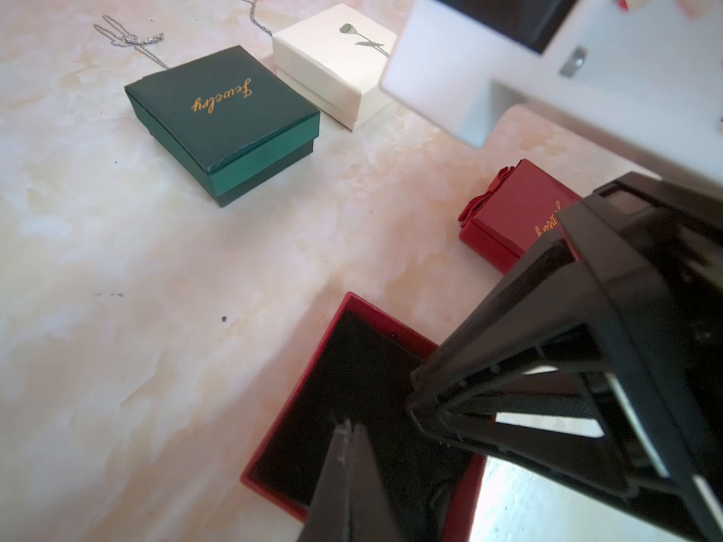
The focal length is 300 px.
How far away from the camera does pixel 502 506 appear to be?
14.6 cm

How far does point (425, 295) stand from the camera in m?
0.189

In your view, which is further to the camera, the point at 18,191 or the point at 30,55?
the point at 30,55

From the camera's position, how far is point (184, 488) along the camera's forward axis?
0.414 feet

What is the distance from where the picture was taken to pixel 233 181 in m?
0.177

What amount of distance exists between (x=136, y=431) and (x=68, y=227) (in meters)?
0.116

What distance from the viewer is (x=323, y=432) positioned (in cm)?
13.7

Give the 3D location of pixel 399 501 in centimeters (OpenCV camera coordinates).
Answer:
(1.6, 9.1, 13.1)

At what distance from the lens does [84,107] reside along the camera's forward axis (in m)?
0.205

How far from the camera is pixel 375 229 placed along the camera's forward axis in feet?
0.672

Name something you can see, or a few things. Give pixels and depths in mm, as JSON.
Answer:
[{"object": "green box", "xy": [223, 117], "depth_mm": 176}]

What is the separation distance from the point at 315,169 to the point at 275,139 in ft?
0.139

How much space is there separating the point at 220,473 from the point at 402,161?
0.218m

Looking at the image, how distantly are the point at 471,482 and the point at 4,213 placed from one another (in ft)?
0.895

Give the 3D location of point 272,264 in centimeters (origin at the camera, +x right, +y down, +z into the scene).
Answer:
(-5.3, -0.4, 17.9)

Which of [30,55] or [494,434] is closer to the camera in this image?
[494,434]

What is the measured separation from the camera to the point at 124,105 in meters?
0.213

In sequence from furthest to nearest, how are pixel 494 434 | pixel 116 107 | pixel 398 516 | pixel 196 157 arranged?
1. pixel 116 107
2. pixel 196 157
3. pixel 398 516
4. pixel 494 434
